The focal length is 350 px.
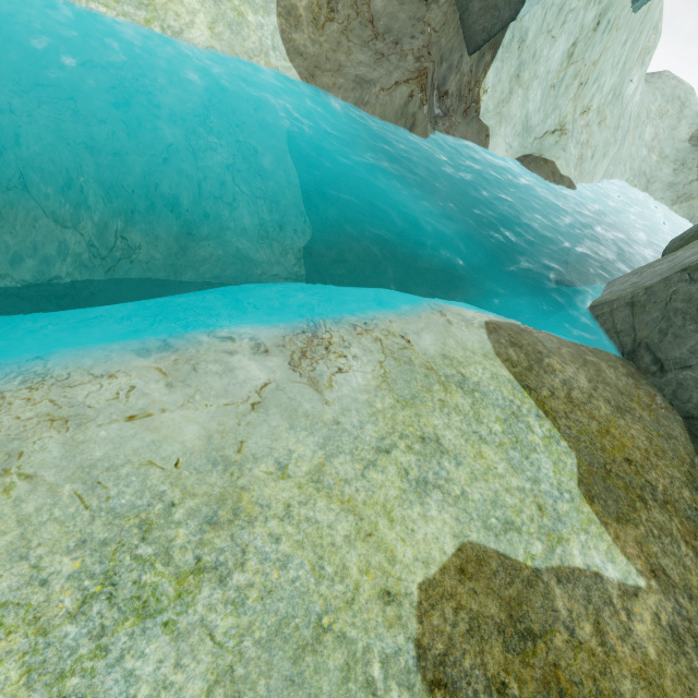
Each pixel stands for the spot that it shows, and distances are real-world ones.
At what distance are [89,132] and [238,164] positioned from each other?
4.47m

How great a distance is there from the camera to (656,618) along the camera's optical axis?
196 inches

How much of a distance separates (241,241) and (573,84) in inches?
813

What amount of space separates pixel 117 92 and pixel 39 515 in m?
13.4

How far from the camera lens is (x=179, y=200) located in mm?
12250

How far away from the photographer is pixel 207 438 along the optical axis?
4180mm

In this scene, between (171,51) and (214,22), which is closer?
(171,51)

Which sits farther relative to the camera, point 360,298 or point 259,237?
point 259,237

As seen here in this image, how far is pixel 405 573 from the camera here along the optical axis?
4.09 metres

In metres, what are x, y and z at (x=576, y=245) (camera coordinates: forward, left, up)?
(25.14, -16.38, 7.42)

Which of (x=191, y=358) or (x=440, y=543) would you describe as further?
(x=191, y=358)

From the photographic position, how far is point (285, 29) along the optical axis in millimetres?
14242

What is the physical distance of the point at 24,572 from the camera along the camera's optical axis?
2.94 m

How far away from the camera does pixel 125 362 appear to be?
15.2ft

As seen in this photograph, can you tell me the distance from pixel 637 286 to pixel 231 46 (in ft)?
53.3

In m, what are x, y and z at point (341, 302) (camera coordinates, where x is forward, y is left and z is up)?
(7.39, 0.15, 0.98)

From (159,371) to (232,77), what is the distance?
44.1 feet

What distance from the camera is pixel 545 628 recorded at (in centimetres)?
431

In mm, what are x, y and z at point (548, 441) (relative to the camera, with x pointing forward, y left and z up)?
(6375, -3636, -1683)

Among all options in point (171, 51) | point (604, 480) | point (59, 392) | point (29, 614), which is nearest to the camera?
point (29, 614)

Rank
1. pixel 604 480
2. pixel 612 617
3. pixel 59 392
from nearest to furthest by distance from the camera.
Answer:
pixel 59 392
pixel 612 617
pixel 604 480

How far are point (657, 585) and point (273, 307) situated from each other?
7724 millimetres

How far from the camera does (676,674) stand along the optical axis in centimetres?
459
